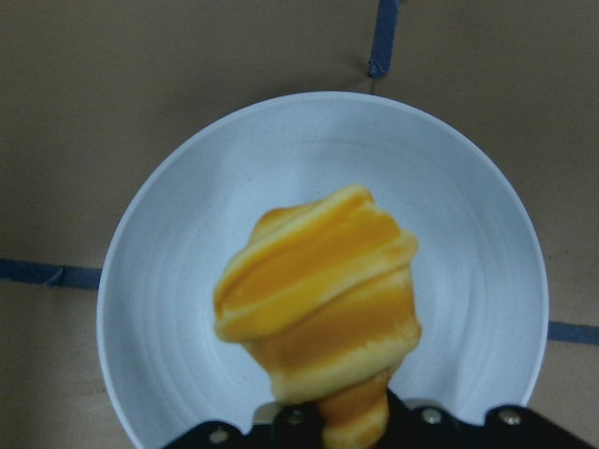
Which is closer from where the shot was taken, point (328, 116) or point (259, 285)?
point (259, 285)

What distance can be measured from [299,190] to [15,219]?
134 mm

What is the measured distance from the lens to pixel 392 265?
11.3cm

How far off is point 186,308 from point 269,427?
108 millimetres

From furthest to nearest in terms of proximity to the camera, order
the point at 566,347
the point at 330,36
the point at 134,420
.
the point at 566,347
the point at 330,36
the point at 134,420

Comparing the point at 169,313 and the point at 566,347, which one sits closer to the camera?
the point at 169,313

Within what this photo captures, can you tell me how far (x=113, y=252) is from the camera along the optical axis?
0.178 meters

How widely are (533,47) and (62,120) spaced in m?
0.232

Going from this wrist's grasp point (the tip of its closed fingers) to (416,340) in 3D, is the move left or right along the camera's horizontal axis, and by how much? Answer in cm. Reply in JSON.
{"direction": "right", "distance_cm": 1.9}

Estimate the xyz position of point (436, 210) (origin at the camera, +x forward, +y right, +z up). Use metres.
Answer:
(0.212, 0.064, 0.005)

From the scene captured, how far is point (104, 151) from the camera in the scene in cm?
20.3

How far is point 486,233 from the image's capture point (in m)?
0.207

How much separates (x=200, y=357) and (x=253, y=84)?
0.134 meters

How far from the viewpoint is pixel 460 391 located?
0.216m

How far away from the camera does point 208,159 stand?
0.623 ft

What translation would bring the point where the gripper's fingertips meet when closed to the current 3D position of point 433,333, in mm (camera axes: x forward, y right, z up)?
(61, 55, 3)

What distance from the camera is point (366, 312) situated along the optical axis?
0.361 feet

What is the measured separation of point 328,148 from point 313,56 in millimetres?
46

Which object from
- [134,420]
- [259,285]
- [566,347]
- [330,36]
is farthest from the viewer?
[566,347]

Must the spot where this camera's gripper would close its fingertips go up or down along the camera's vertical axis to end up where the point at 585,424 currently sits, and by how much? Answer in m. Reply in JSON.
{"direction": "down", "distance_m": 0.052}

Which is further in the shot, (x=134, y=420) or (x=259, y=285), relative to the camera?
(x=134, y=420)

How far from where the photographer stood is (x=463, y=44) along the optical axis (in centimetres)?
21.4

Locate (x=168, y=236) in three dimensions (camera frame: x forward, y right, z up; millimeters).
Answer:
(198, -62, -7)

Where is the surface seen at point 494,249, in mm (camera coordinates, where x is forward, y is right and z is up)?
(207, 91, -13)

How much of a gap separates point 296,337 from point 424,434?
39 mm

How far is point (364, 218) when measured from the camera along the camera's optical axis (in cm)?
11.7

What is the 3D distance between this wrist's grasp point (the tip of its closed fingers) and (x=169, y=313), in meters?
0.089
